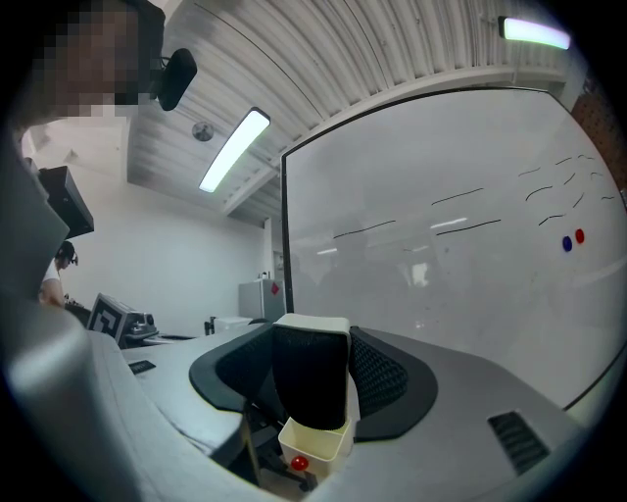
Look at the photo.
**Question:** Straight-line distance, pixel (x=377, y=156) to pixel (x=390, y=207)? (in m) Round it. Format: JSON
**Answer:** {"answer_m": 0.15}

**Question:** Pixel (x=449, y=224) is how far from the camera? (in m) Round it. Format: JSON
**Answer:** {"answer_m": 0.21}

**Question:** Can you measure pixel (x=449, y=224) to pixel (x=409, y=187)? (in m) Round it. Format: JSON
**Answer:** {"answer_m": 0.11}

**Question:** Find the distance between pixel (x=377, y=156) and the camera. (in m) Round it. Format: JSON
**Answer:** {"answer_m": 0.31}

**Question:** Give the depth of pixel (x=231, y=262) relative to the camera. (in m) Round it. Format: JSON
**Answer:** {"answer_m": 2.51}

